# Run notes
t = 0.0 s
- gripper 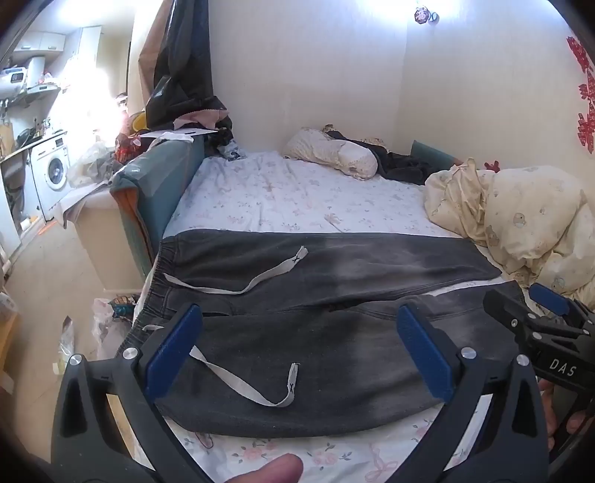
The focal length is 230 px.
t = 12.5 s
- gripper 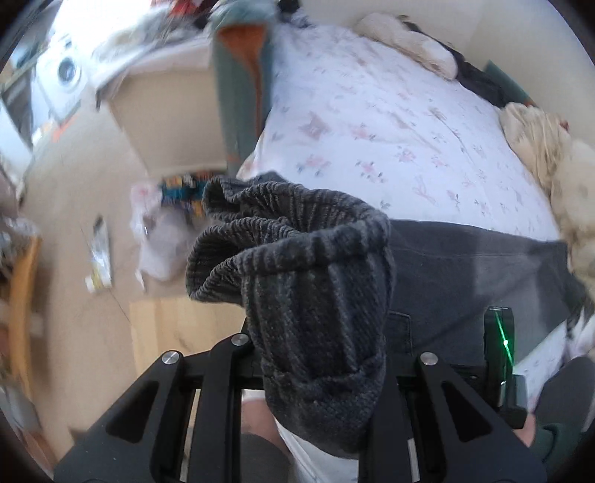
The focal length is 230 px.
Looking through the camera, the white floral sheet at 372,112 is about 416 mm away.
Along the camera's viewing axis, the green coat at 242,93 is 278 mm out.
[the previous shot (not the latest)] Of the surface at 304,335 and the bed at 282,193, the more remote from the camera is the bed at 282,193.
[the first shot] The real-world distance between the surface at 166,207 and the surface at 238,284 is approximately 297 mm.
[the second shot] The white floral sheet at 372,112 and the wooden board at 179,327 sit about 679 mm from each other.
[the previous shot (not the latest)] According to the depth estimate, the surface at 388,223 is 720 mm from the camera.
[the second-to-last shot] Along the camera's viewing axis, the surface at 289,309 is 370 mm out.
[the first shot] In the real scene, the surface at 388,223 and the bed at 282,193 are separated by 401 mm, point to point.
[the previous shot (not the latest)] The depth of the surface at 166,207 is 522 mm.
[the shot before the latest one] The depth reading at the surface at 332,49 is 1216 mm.
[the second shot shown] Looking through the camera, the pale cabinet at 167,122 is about 505 mm away.
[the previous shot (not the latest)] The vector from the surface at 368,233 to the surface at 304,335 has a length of 386 mm.
